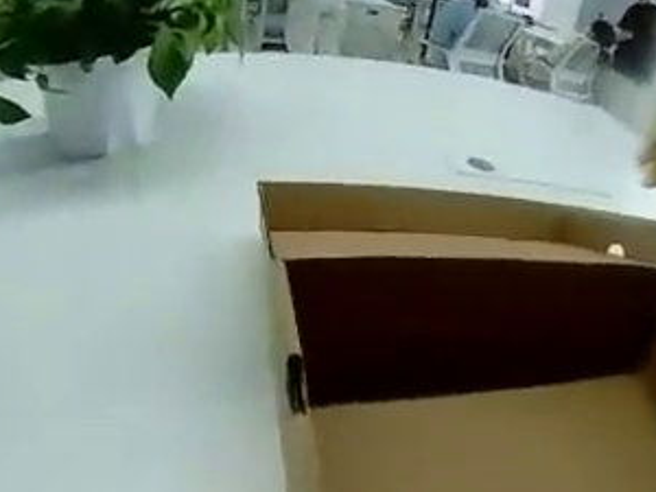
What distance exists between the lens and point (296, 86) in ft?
2.557

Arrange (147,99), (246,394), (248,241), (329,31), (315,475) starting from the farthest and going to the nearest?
1. (329,31)
2. (147,99)
3. (248,241)
4. (246,394)
5. (315,475)

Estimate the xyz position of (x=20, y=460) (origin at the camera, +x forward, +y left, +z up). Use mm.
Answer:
(199, 179, -112)

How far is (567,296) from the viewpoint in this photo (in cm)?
26.5

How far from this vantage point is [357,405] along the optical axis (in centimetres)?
25.6

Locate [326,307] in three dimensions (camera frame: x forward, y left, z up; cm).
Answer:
(23.8, 0.1, -3.2)

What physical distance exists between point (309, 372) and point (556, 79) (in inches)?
125.50

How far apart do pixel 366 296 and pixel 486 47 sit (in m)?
2.693

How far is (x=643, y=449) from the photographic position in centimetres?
24.0

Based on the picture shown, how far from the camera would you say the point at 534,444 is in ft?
0.792

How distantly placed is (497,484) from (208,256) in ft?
0.880

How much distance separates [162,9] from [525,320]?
45.4cm

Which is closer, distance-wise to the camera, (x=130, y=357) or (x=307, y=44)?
(x=130, y=357)

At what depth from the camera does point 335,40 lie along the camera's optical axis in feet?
8.728

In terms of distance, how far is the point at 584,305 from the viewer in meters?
0.271

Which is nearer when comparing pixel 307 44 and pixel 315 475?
pixel 315 475

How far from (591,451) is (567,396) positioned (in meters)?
0.045

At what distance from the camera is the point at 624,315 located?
28.2 cm

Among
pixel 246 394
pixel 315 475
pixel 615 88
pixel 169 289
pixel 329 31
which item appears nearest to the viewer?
pixel 315 475

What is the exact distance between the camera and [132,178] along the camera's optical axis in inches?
18.32

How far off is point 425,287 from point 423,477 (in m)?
0.103

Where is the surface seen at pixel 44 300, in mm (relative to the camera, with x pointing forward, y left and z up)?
(304, 217, -33)

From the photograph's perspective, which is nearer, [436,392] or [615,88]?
[436,392]
